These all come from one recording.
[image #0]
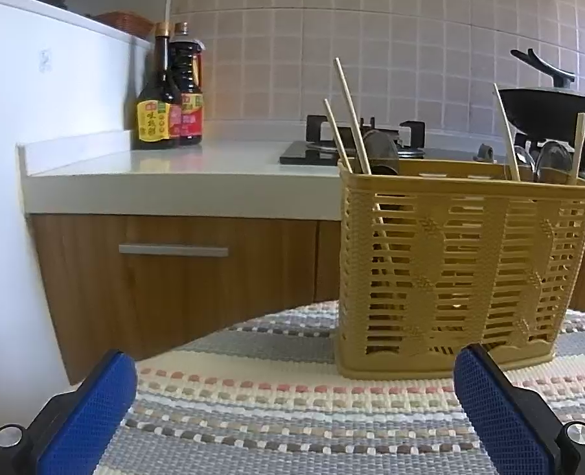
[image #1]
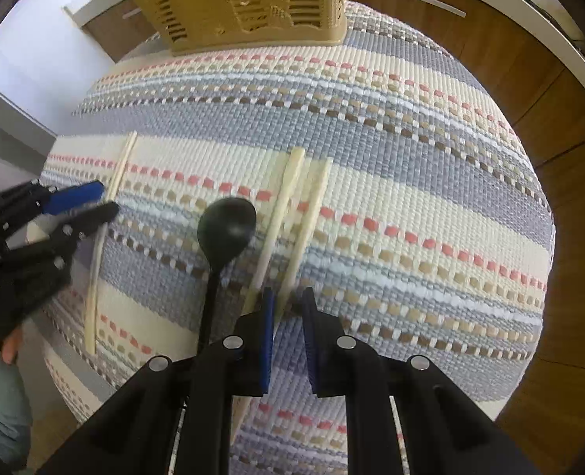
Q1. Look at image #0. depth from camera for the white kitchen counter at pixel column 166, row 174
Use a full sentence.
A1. The camera sees the white kitchen counter at pixel column 166, row 174 at a depth of 43.4 cm.

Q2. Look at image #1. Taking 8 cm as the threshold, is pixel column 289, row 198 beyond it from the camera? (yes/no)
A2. Yes.

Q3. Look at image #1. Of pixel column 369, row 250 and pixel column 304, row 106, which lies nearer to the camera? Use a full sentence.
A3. Looking at pixel column 369, row 250 and pixel column 304, row 106, the camera sits closer to pixel column 369, row 250.

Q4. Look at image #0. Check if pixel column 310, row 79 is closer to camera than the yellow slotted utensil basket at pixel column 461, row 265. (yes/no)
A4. No.

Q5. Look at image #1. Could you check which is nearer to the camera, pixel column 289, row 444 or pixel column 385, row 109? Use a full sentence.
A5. Between pixel column 289, row 444 and pixel column 385, row 109, the one more in the foreground is pixel column 289, row 444.

